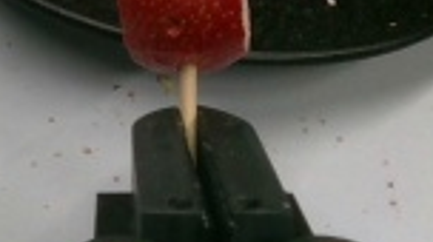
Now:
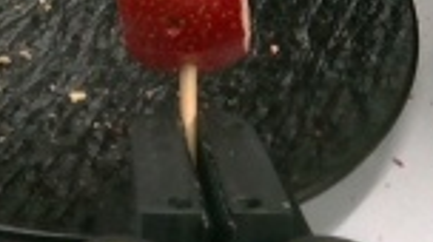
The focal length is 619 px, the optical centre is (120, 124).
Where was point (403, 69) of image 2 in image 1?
out of view
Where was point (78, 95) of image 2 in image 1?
out of view
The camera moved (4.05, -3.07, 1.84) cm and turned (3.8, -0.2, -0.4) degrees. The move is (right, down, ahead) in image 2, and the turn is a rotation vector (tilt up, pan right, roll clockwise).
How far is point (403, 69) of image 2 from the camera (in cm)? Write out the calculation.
In image 1: out of view, so can't triangulate
Depth ≈ 17.8 cm
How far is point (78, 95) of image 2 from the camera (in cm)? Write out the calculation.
In image 1: out of view, so can't triangulate
Depth ≈ 17.4 cm
